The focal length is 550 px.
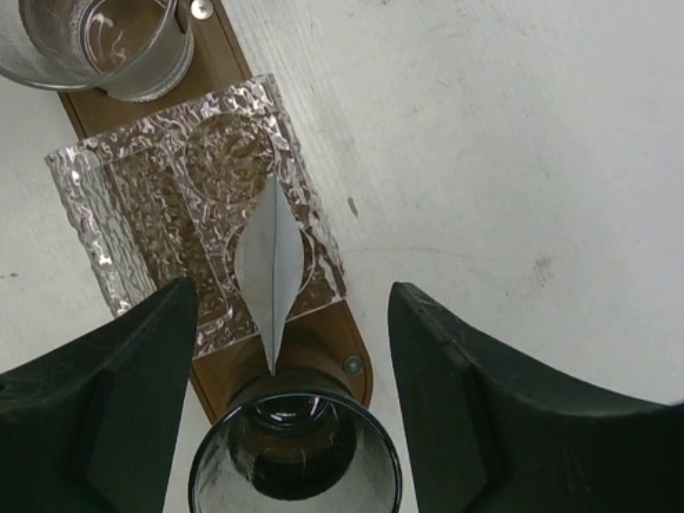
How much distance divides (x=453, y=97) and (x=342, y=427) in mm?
203

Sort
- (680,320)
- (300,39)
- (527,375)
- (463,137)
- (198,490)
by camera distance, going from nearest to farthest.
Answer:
(527,375), (198,490), (300,39), (463,137), (680,320)

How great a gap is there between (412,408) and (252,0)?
0.27 m

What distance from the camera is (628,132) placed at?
351 mm

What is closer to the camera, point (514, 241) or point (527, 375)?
point (527, 375)

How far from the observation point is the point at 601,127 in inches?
13.70

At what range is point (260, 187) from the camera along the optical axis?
223 mm

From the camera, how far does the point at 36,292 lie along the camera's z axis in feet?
1.04

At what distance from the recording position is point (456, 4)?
32.4 cm

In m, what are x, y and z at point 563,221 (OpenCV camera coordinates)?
(0.140, -0.022, 0.354)

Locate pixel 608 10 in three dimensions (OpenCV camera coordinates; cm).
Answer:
(16.4, -15.2, 33.7)

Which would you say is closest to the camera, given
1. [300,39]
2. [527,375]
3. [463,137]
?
[527,375]

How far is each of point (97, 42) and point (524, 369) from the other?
0.27 m

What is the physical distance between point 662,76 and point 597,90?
43 millimetres

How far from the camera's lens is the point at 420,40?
324 mm

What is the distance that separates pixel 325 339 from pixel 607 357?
193 mm

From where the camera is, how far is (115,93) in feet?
0.82

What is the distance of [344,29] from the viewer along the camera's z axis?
317 millimetres

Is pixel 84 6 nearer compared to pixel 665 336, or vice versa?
pixel 84 6

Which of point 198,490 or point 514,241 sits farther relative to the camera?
point 514,241

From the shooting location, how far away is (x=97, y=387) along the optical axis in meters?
0.08

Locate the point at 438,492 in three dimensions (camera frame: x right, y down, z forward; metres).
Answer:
(0.017, 0.042, 0.101)

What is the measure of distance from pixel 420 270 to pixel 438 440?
0.821 ft
